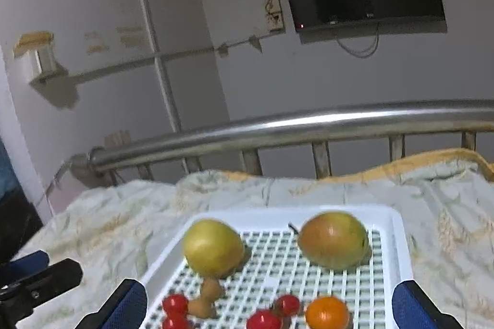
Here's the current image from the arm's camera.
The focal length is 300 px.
Suppose you list the objects from nearest to farthest relative to the camera. Is the reddish pear at <334, 246> listed earlier than the steel bedrail?
Answer:
yes
Seen from the camera, is the motion left or right when the hand shifts sideways from where the yellow pear at <214, 246> is to where the steel bedrail is?
Answer:
right
Which side of the steel bedrail, left or right in the camera view, faces away from the yellow pear at <214, 246>?
Answer:
right
